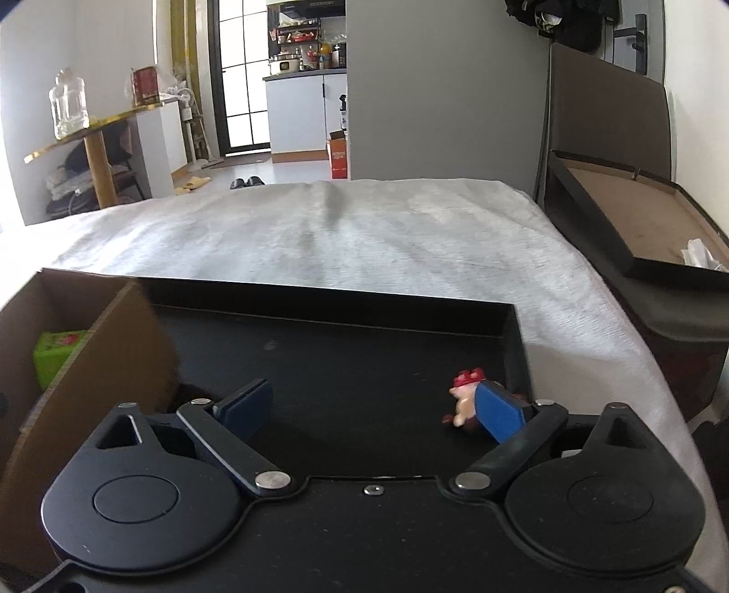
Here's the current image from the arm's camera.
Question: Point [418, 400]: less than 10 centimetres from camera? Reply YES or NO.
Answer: NO

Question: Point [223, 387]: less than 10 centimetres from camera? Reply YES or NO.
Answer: NO

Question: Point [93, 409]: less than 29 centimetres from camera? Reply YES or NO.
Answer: YES

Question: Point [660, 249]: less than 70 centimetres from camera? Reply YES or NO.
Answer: YES

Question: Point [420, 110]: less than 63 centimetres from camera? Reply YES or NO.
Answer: NO

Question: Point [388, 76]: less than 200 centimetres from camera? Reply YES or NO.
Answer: YES

